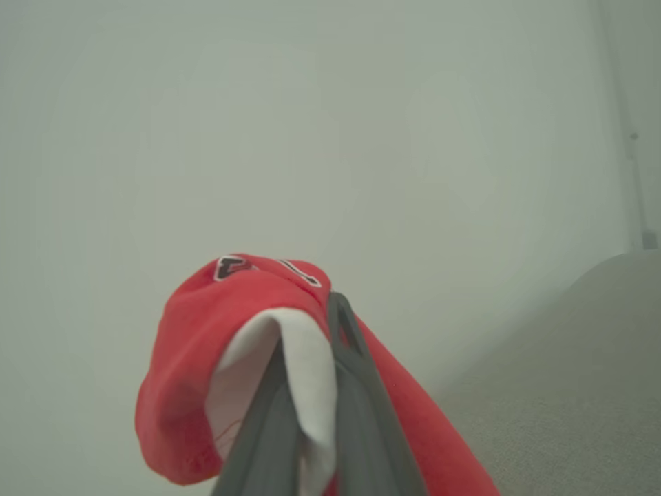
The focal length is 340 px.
Operator: How far from the camera would you say the seat at x=634, y=358 is in m?
Robot: 0.370
Operator: I'd like to know which is nearer the camera: pixel x=76, y=129 or pixel x=290, y=193.
Robot: pixel x=76, y=129
Operator: Depth reading at pixel x=411, y=40 in m?
Robot: 0.564
Operator: Pixel x=388, y=110 farther than pixel x=525, y=472 by in m?
Robot: 0.247
Operator: Could you tell me how far apart the seat at x=634, y=358 and pixel x=359, y=162 really are in m?
Robot: 0.410
Operator: What distance is there between pixel x=388, y=110 and pixel x=411, y=40 in m?
Robot: 0.132
Operator: Distance of pixel x=636, y=109 from the lens in m?
Robot: 0.928
